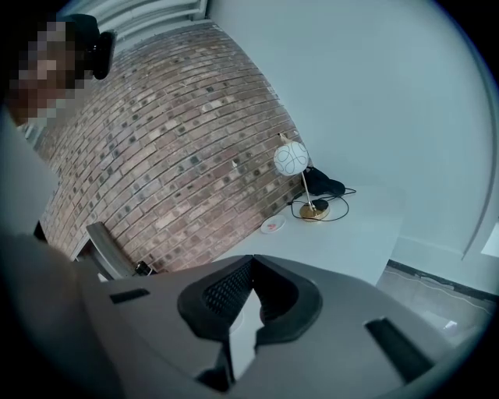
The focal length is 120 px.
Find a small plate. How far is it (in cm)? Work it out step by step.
Location: (272, 225)
Edge pixels: (260, 230), (285, 218)
Apparent size = sqrt((285 - 260)^2 + (230 - 218)^2) = 28 px
Actual size: about 15.4 cm
Distance from the camera = focal length * actual size / apparent size = 120 * 15.4 / 28 = 66.0 cm
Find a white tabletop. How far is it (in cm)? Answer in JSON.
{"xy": [343, 241], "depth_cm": 33.1}
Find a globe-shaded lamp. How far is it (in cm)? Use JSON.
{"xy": [293, 160], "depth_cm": 38.1}
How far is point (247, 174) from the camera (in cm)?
65.8
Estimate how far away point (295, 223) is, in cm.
57.0
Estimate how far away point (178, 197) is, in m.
0.54
